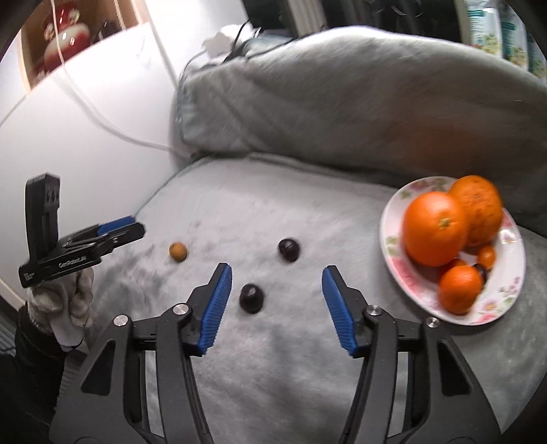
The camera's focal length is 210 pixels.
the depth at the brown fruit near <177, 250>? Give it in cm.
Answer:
25.6 cm
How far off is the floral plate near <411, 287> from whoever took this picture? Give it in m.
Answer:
0.132 m
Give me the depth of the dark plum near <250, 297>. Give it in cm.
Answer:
18.0 cm
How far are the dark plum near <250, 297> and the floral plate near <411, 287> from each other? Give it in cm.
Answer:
13.8 cm
